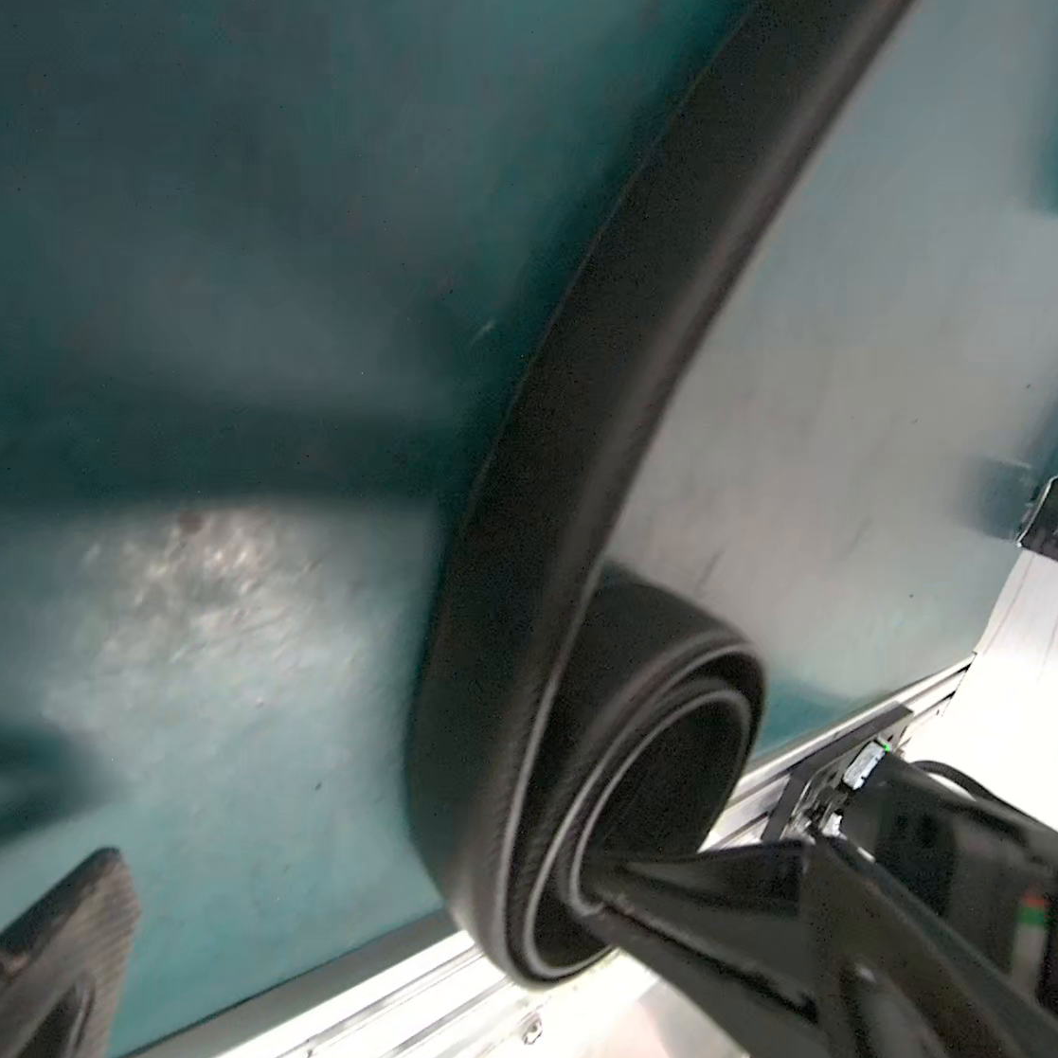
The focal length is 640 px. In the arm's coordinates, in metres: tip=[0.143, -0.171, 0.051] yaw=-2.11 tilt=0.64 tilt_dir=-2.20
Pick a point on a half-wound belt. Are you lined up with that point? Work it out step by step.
Half-wound belt: at (487, 770)
Spot straight below the gripper: (318, 723)
Error right in the image ≈ 0.025 m
Error up in the image ≈ -0.009 m
Image right, in the arm's axes = (cos(yaw), sin(yaw)) = (cos(-2.11), sin(-2.11)) = (-0.513, -0.858)
Image up, in the arm's axes = (-sin(yaw), cos(yaw)) = (0.858, -0.513)
Move = error right × image right + error up × image up = 0.025 × (-0.513, -0.858) + (-0.009) × (0.858, -0.513) = (-0.021, -0.017) m
Goal = tip + move = (0.143, -0.171) + (-0.021, -0.017) = (0.122, -0.188) m
Length of the move = √((-0.021)² + (-0.017)²) = 0.027 m
Lined up (within 0.02 m)? 0.027 ≥ 0.02, so no
